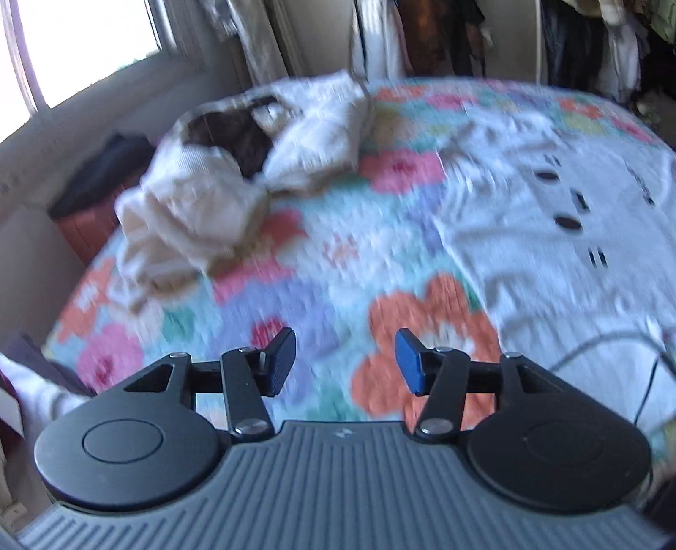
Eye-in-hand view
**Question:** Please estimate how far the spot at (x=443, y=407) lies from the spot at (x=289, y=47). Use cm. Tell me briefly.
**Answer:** My estimate is 163.8 centimeters.

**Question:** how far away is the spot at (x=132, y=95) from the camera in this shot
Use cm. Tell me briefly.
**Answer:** The spot at (x=132, y=95) sits about 86.8 centimeters away.

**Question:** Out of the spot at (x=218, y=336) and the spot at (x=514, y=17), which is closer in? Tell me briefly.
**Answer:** I'd say the spot at (x=218, y=336).

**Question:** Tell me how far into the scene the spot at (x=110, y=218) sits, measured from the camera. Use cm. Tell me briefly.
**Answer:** Roughly 57.8 centimeters.

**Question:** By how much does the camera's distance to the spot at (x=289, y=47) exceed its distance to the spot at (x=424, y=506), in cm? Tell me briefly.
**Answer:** My estimate is 122.4 centimeters.

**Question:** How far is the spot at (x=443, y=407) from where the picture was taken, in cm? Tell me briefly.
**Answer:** It's about 6.7 centimeters away.

